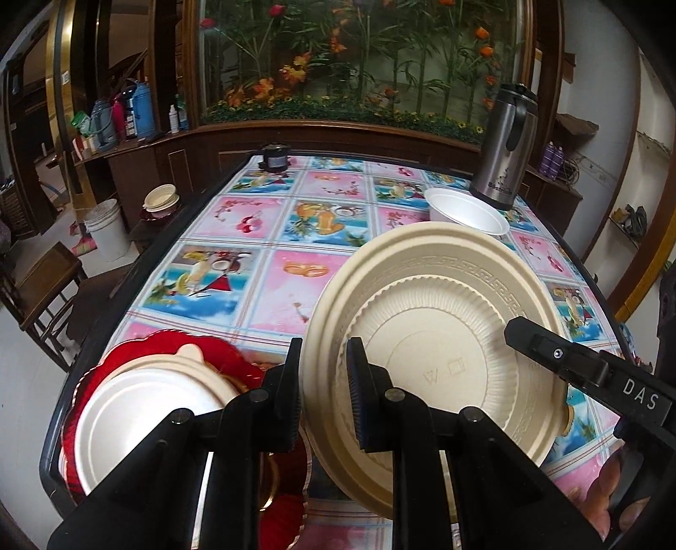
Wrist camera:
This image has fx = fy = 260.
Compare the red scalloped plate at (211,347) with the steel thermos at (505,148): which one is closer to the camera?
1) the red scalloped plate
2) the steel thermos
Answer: 1
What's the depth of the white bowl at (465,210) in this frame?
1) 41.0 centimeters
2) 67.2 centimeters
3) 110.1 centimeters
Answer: 1
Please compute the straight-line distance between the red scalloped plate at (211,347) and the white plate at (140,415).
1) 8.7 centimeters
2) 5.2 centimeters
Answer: 1
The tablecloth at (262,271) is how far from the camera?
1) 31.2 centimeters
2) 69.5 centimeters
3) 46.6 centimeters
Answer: 1
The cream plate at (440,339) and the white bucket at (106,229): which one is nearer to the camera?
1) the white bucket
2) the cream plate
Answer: 2
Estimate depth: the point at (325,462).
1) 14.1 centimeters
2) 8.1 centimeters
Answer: 2
